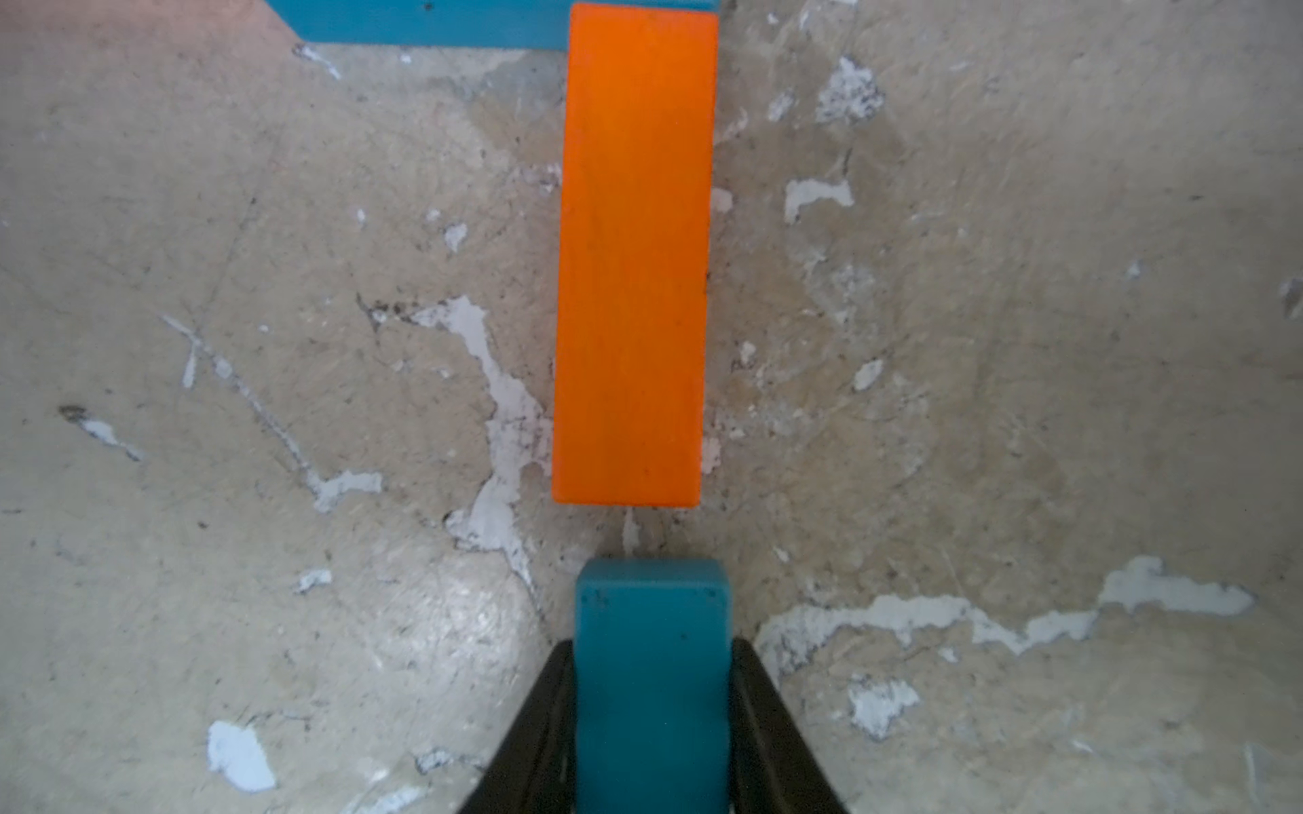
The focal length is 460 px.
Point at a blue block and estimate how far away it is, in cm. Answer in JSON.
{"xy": [653, 612], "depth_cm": 8.5}
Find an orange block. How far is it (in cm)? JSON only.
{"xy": [640, 86], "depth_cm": 8.7}
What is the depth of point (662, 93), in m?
0.09
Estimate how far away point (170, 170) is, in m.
0.10
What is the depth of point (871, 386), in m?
0.10
